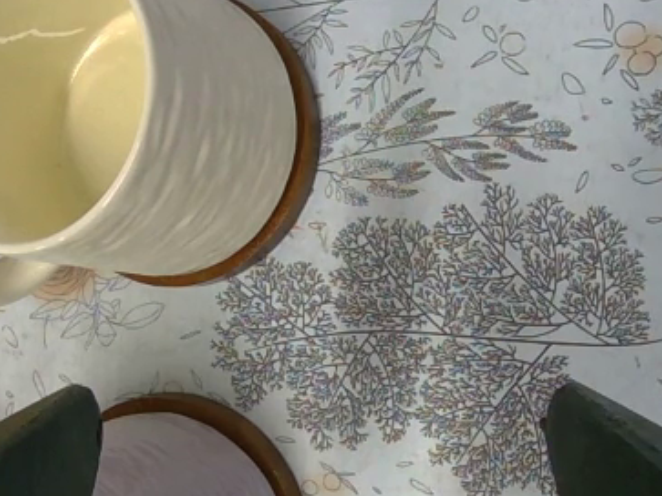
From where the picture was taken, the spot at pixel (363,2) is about 28cm away.
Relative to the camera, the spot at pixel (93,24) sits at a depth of 28cm.
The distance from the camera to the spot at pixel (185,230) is 24cm.
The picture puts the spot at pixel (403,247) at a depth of 28cm.
